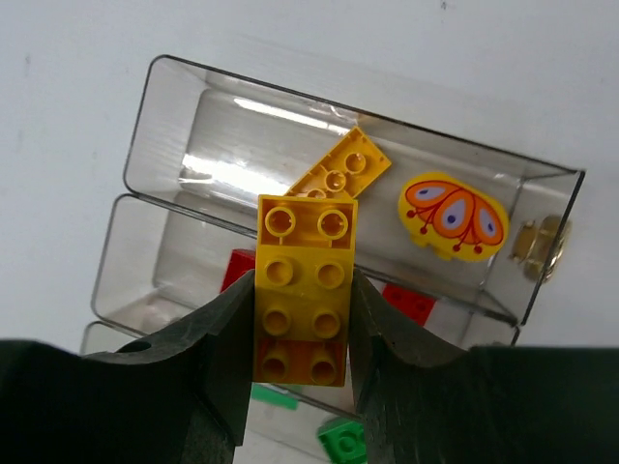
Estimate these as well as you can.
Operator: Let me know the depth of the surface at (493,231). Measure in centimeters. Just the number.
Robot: 21.0
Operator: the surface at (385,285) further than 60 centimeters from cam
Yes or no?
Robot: no
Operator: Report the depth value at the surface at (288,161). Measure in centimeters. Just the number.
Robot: 25.6
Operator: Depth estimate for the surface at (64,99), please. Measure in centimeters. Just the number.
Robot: 27.7
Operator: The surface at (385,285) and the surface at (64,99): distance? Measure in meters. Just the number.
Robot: 0.269
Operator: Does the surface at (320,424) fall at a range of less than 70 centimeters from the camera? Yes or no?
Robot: yes
